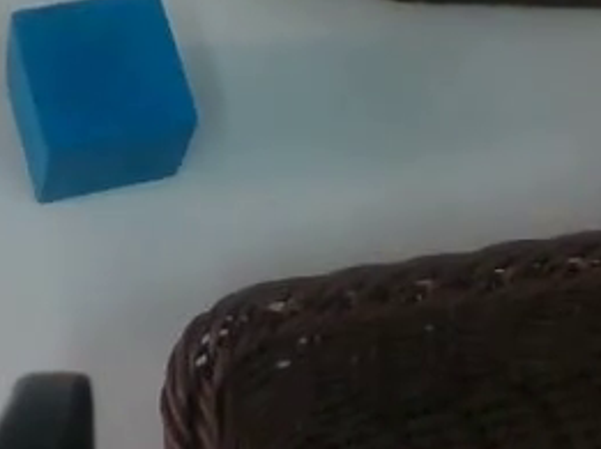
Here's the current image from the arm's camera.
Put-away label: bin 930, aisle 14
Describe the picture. A blue cube and a dark brown woven item with a braided rim sit on a pale surface, with a dark blurry shape at the lower left.
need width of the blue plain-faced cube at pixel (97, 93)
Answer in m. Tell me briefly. Looks like 0.058 metres.
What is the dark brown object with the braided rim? It looks like a woven basket.
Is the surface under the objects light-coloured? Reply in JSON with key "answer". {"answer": "yes"}
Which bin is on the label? Bin 930
